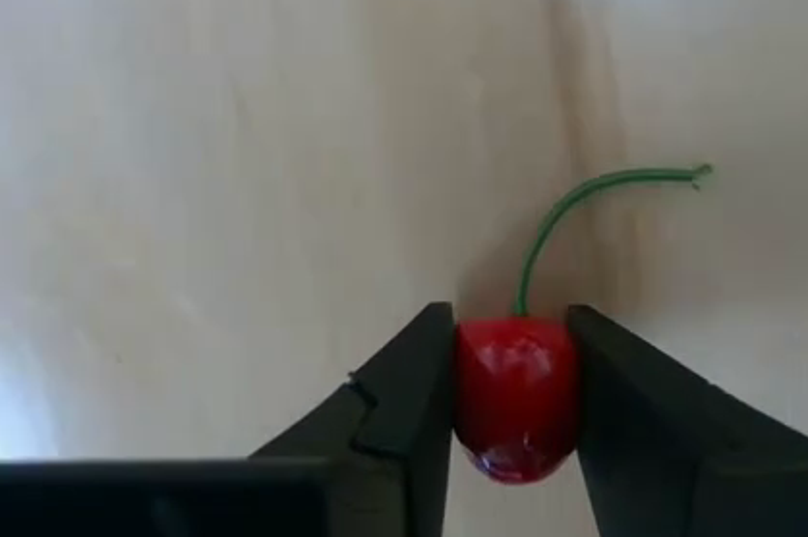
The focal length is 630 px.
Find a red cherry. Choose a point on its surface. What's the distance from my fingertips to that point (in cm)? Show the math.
Where the fingertips would meet: at (508, 332), depth ≈ 11.0 cm
Red cherry: at (515, 422), depth ≈ 9.1 cm
Ahead = object depth − fingertip depth = 9.1 − 11.0 = -1.9 cm
Right of the fingertips ≈ -0.1 cm
Down from the fingertips ≈ 1.0 cm
Straight-line distance = √(ahead² + right² + down²) = √((-1.9)² + (-0.1)² + 1.0²) = 2.1 cm
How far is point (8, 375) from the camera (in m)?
0.12
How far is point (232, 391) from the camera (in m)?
0.12
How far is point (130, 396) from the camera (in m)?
0.12
